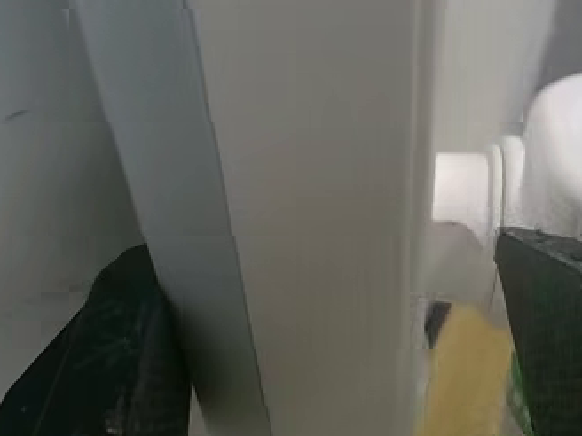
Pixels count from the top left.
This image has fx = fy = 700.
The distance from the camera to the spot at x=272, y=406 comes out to 3 inches.
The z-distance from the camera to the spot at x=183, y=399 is 3 inches.
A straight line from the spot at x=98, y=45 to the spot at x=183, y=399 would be 2 inches long.
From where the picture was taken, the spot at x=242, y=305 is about 3 inches away.
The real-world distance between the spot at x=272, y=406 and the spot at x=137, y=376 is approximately 1 inch.
